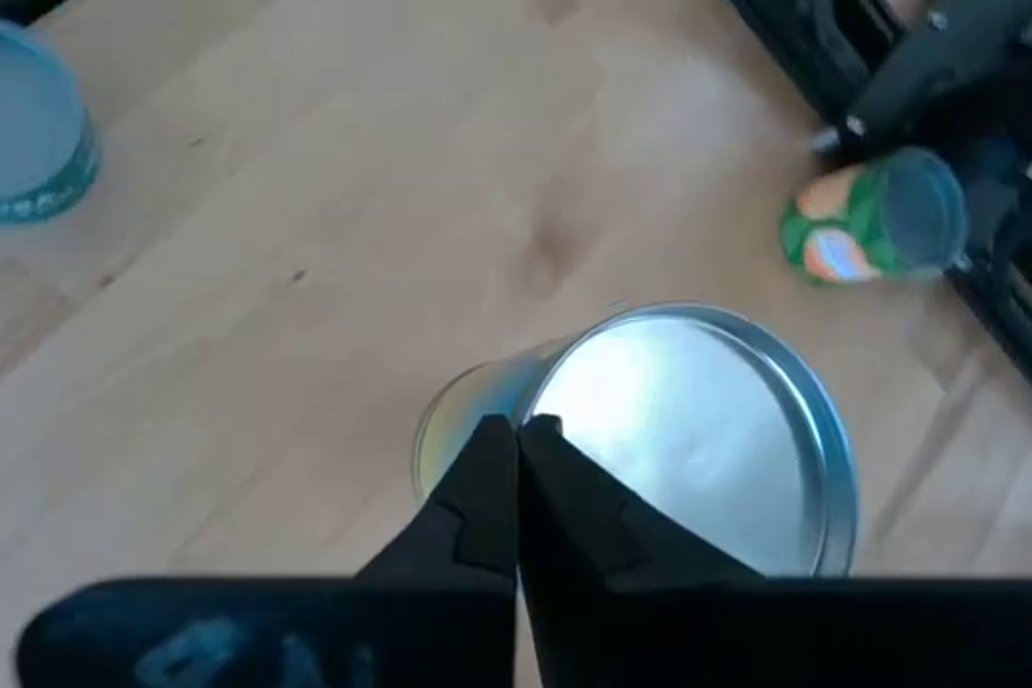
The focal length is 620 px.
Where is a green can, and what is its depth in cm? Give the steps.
Pixel: (875, 215)
Edges: (868, 164), (878, 277)
Apparent span = √((878 - 868)² + (277 - 164)²) = 113 px
Physical span ≈ 5.9 cm
Distance = focal length · physical span / apparent span = 620 · 5.9 / 113 = 32.4 cm
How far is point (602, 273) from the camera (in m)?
0.317
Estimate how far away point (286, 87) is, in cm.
27.5
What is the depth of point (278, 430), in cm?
26.0
